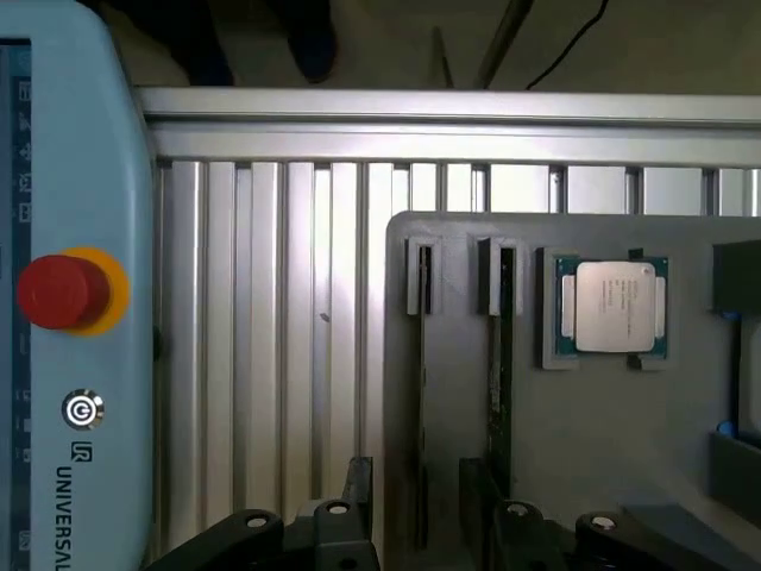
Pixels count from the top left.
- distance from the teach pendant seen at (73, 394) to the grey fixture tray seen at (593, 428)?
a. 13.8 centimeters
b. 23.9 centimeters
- b
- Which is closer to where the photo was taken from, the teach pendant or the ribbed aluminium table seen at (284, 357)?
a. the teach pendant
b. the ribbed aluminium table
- a
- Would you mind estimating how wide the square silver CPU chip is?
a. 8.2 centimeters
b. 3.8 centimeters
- b
